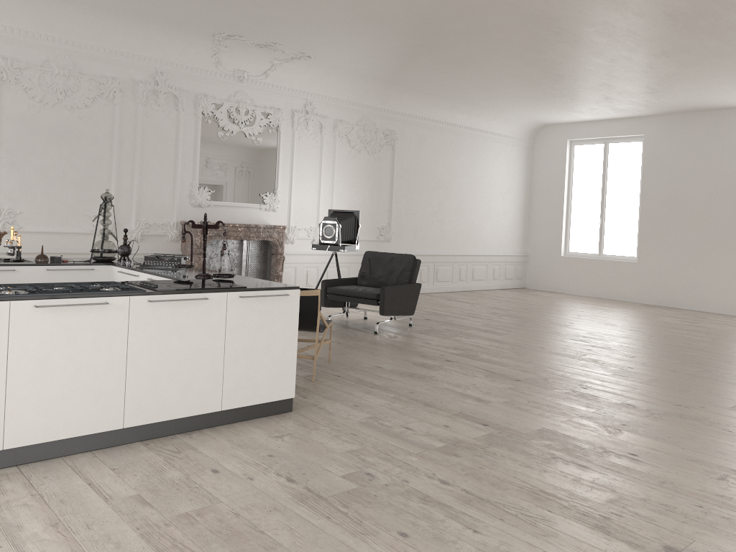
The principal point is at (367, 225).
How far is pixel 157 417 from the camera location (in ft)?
12.5

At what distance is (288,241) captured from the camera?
10.4m

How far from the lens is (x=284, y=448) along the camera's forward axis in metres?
3.77

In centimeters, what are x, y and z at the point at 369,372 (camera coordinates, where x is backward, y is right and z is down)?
(-576, 2, 134)

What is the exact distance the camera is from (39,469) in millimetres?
3279

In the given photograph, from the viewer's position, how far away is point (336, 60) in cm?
977

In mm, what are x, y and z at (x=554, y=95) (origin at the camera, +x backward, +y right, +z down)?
(-11438, 3358, -2339)

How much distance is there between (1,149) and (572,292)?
445 inches

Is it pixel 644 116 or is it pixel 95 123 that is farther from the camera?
pixel 644 116

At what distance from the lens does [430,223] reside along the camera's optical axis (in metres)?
12.7

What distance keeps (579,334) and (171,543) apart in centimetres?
696

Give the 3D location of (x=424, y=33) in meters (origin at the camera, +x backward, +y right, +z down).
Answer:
(-8.15, 0.72, -2.46)

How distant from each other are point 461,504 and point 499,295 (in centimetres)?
1023

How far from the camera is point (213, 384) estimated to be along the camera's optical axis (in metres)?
4.04

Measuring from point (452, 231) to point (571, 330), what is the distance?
182 inches

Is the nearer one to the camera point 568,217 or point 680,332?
point 680,332

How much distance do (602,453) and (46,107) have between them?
7.32m

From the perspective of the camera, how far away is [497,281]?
1424 cm

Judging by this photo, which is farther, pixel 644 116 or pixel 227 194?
pixel 644 116

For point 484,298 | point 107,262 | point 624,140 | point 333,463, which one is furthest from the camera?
point 624,140

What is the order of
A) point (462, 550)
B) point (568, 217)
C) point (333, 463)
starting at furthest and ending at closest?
point (568, 217)
point (333, 463)
point (462, 550)

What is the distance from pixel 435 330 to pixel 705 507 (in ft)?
16.6

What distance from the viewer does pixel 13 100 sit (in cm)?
765
